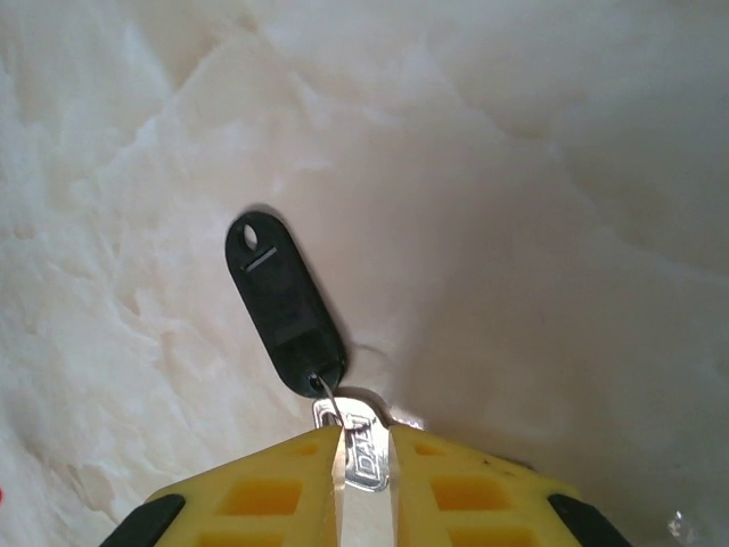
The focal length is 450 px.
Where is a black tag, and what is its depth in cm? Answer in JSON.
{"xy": [283, 301], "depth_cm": 10.9}
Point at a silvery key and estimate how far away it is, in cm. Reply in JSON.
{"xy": [365, 450], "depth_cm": 10.8}
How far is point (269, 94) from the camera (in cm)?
10.0
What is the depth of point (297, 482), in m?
0.069
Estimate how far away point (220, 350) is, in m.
0.129
